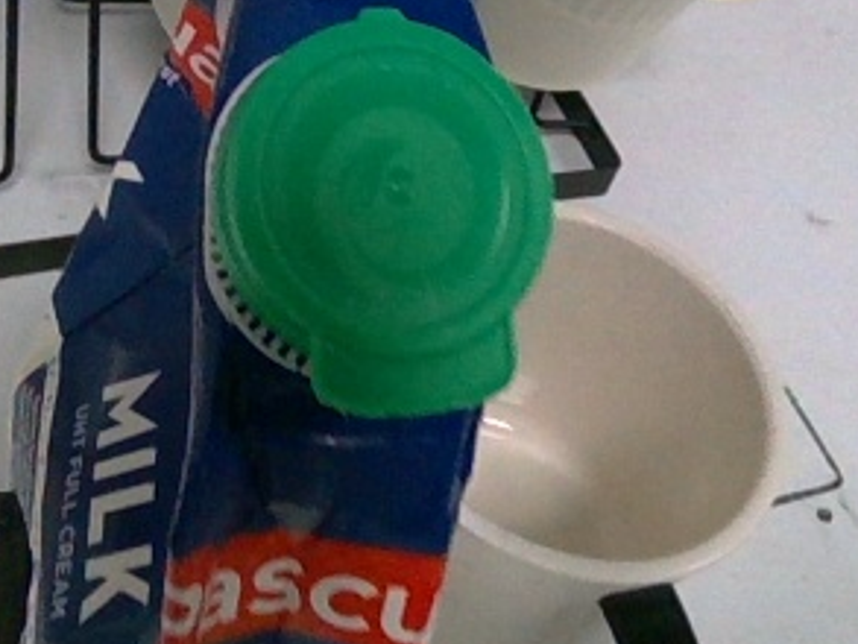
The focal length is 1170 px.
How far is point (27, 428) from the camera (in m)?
0.189
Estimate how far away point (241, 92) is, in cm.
10.1
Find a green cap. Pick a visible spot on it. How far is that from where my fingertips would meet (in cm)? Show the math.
Where the fingertips would meet: pixel (484, 507), depth ≈ 10.2 cm
Green cap: pixel (376, 200), depth ≈ 9.5 cm
Ahead = object depth - fingertip depth = 9.5 - 10.2 = -0.7 cm
Right of the fingertips ≈ -0.9 cm
Down from the fingertips ≈ -2.6 cm
Total distance = √(ahead² + right² + down²) = √((-0.7)² + (-0.9)² + (-2.6)²) = 2.8 cm
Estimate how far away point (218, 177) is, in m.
0.099
